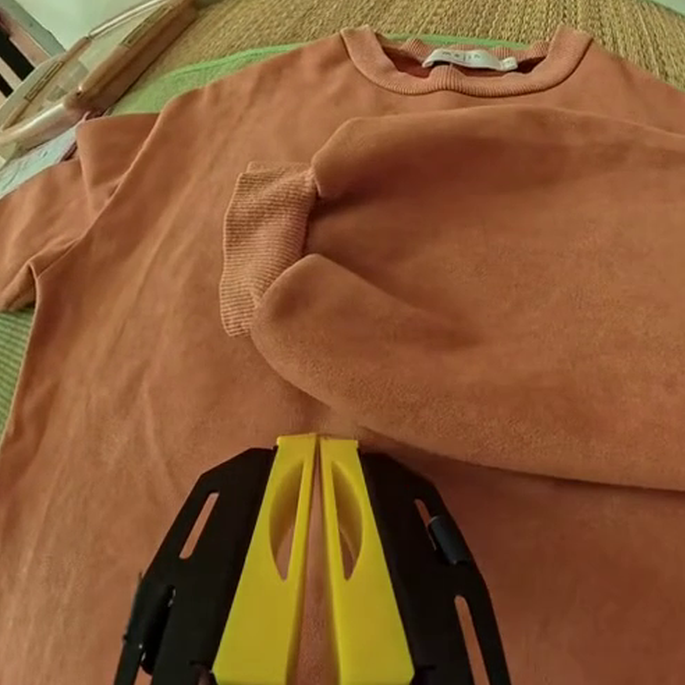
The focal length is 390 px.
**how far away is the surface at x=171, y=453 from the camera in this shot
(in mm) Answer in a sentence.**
Measured from the camera, the surface at x=171, y=453 is 218 millimetres away.

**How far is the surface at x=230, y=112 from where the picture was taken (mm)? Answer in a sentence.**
The surface at x=230, y=112 lies at roughly 340 millimetres from the camera.

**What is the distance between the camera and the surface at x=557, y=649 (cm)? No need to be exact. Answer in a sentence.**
From where the picture was taken, the surface at x=557, y=649 is about 12 centimetres away.

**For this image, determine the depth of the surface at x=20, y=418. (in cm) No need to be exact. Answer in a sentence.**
From where the picture was taken, the surface at x=20, y=418 is about 26 centimetres away.

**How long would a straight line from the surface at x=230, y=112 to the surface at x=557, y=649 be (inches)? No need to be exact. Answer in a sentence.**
The surface at x=557, y=649 lies at a distance from the surface at x=230, y=112 of about 18 inches.

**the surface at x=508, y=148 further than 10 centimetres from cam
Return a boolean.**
true

